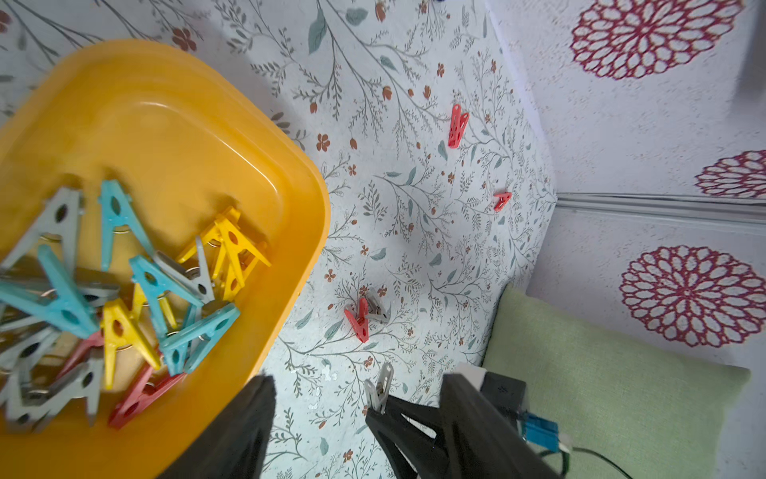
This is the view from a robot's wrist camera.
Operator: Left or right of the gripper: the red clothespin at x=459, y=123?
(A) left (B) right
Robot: B
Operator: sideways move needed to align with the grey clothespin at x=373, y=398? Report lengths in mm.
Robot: 9 mm right.
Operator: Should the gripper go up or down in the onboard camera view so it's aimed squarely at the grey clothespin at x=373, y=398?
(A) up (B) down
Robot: B
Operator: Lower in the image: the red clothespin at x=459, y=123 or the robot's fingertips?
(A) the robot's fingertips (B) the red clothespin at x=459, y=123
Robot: A
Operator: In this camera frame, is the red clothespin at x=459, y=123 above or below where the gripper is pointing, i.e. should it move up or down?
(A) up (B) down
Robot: A
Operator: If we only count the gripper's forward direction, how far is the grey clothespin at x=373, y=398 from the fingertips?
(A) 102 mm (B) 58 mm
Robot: A
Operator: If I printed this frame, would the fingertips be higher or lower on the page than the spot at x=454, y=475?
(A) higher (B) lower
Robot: A
